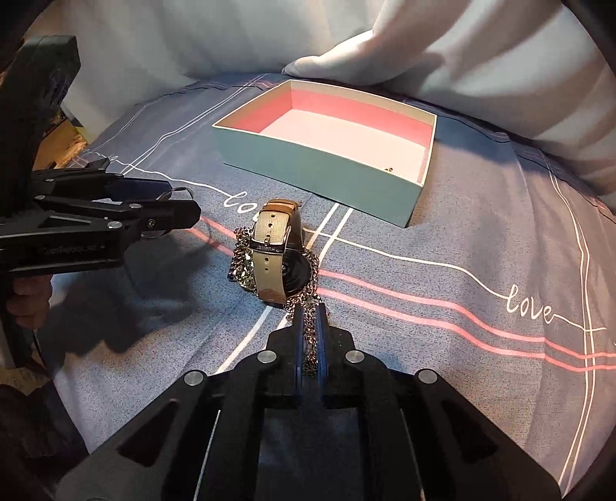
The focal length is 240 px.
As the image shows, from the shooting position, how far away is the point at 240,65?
445mm

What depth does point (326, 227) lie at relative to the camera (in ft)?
0.625

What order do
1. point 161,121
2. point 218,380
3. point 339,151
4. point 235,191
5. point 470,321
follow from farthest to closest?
1. point 161,121
2. point 339,151
3. point 235,191
4. point 470,321
5. point 218,380

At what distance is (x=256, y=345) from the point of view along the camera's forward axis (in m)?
0.136

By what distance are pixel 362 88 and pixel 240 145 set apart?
11.68 inches

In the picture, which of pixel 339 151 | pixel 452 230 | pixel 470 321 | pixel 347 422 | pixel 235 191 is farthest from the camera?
pixel 339 151

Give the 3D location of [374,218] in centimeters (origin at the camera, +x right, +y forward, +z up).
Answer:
(5.7, 19.5, 2.6)

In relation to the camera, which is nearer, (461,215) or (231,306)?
(231,306)

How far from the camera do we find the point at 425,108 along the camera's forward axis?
0.308 m

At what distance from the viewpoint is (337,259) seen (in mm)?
171

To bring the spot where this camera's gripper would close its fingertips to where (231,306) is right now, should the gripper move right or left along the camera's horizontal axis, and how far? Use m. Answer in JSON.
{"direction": "left", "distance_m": 0.053}

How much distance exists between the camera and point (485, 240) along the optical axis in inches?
6.62

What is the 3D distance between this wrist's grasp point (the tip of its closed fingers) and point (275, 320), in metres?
0.030

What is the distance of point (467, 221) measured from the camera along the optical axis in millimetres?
182

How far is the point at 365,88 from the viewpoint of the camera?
0.353 meters

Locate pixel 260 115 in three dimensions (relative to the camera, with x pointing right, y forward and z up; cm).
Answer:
(-5.8, 25.6, 16.6)

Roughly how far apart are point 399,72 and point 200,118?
341 mm

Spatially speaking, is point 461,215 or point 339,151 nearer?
point 461,215

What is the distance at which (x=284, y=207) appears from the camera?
0.425 feet

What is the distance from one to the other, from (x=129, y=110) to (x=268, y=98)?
0.579m

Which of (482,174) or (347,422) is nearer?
(347,422)

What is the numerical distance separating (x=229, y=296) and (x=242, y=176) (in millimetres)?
127

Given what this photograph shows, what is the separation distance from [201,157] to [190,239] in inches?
5.14

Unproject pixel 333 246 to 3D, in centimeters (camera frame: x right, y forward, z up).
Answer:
(1.9, 17.9, 0.2)

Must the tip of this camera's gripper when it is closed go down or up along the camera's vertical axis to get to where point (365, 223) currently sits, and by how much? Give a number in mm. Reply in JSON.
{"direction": "up", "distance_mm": 58}

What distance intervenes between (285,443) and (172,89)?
822mm

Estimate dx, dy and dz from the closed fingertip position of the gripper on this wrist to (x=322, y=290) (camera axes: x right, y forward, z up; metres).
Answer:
(0.009, 0.027, 0.009)
